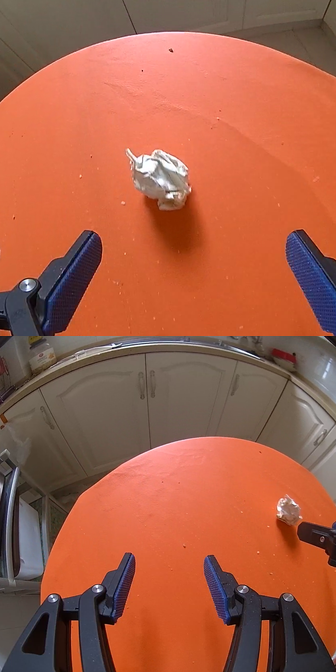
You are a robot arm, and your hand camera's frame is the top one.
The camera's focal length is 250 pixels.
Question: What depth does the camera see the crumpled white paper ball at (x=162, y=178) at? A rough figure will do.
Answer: roughly 14 cm

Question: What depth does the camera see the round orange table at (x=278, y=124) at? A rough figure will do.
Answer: roughly 17 cm

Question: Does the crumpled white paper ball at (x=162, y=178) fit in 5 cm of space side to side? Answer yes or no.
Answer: yes

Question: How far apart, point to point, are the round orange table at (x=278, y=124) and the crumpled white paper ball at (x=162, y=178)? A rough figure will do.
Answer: roughly 9 cm

